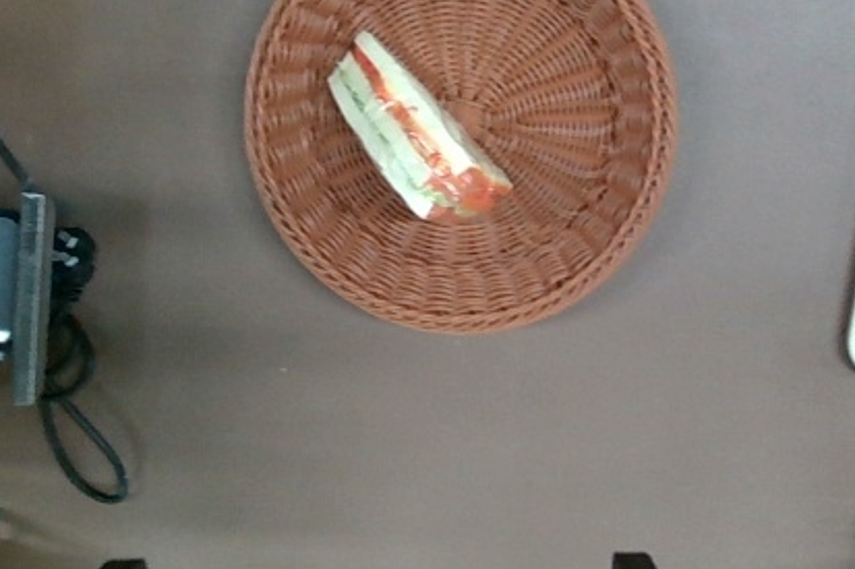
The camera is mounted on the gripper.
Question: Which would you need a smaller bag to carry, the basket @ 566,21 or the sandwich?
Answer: the sandwich

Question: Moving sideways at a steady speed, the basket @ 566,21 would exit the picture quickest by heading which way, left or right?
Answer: right

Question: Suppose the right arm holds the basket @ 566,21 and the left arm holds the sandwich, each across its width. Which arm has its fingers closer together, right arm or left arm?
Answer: left arm

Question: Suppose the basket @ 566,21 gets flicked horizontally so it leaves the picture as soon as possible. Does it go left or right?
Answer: right

